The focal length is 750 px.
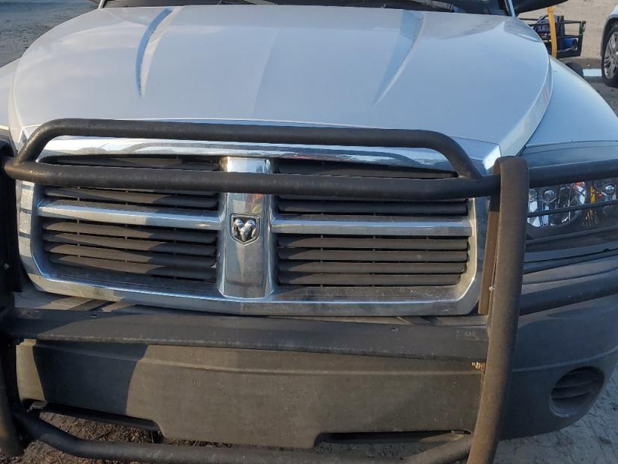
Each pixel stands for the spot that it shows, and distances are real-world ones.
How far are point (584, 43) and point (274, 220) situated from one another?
510 inches

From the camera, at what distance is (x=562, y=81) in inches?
98.0

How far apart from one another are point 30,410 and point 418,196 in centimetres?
116

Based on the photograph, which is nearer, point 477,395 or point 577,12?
point 477,395

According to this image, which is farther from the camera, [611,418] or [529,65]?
[611,418]

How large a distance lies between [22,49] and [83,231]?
36.3ft

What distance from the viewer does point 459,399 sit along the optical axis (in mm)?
1855

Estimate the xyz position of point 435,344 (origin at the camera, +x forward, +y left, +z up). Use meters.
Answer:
(1.75, -0.29, -0.26)

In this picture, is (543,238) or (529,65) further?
(529,65)

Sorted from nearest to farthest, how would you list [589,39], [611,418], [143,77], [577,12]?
[143,77] → [611,418] → [589,39] → [577,12]

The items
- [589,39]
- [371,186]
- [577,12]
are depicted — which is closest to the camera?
[371,186]

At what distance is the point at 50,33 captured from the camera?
274cm

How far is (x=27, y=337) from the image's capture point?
5.93ft

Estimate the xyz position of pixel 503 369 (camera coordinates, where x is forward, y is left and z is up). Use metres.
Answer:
(1.73, -0.44, -0.31)

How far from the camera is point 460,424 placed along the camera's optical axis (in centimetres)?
189

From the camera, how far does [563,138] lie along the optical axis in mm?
2086

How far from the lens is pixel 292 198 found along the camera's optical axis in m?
1.83

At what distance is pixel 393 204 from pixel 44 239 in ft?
2.98

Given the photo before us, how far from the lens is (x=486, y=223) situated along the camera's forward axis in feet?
5.95

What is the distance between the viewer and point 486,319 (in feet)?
5.98

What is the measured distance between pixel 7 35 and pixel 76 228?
13.0 metres

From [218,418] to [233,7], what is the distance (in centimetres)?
165

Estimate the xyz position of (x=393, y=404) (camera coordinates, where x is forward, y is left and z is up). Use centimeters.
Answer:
(186, -21, -42)
